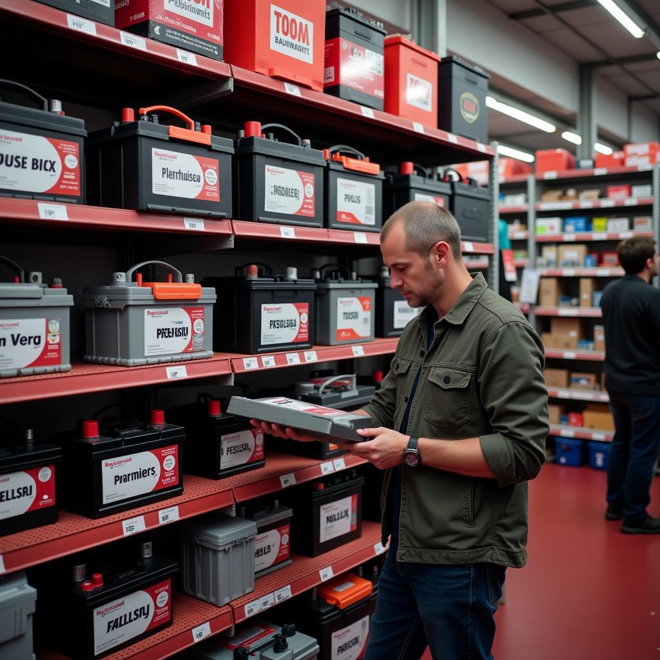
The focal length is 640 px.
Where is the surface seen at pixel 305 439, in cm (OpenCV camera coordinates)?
(-8, 34, 202)

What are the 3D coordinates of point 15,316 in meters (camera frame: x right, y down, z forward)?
(-0.90, -0.04, 1.84)

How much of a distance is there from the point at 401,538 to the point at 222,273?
5.81 ft

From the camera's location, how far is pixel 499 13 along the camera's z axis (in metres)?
7.88

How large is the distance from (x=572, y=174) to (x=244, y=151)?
16.7 ft

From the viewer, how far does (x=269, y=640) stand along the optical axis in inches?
101

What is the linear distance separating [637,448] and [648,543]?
639 mm

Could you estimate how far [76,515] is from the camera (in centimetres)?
210

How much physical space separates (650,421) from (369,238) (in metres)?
2.80

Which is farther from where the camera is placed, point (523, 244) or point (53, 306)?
point (523, 244)

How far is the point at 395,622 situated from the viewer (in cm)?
198

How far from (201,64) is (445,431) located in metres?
1.49

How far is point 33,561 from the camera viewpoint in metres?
1.84

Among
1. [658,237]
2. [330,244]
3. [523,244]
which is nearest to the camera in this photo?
[330,244]

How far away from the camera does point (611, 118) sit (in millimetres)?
11812

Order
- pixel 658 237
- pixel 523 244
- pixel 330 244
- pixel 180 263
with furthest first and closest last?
pixel 523 244
pixel 658 237
pixel 330 244
pixel 180 263

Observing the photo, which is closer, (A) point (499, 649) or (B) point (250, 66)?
(B) point (250, 66)

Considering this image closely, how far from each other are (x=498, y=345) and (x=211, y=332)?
1.13 m

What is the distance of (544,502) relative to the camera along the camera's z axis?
5.26 metres

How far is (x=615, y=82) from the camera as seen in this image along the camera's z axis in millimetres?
11422

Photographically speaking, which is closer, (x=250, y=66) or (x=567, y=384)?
(x=250, y=66)

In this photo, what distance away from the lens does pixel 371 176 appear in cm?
311

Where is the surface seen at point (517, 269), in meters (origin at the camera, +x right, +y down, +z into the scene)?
(2.11, -0.68, 7.27)
